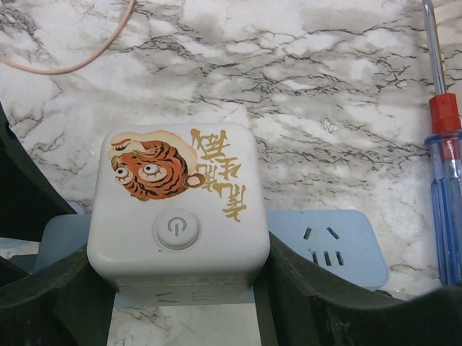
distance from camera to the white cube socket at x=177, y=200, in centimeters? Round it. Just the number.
10
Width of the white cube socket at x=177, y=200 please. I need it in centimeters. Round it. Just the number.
5
